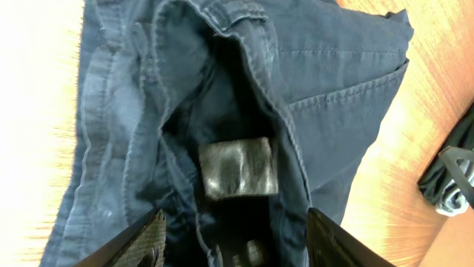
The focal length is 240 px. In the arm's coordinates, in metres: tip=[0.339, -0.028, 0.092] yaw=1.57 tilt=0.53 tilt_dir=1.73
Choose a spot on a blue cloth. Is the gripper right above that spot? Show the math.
Blue cloth: at (206, 71)
Going straight down, the gripper lands at: (179, 150)
Error right in the image ≈ 0.014 m
Error up in the image ≈ 0.050 m
Image right, in the arm's axes = (cos(yaw), sin(yaw)) = (cos(1.57), sin(1.57)) = (0.001, 1.000)
Image up, in the arm's axes = (-sin(yaw), cos(yaw)) = (-1.000, 0.001)
Move = error right × image right + error up × image up = 0.014 × (0.001, 1.000) + 0.050 × (-1.000, 0.001) = (-0.050, 0.014) m
Goal = tip + move = (0.339, -0.028) + (-0.050, 0.014) = (0.289, -0.014) m
Length of the move = √((-0.050)² + 0.014²) = 0.052 m
Lined up (within 0.02 m)? 0.052 ≥ 0.02, so no
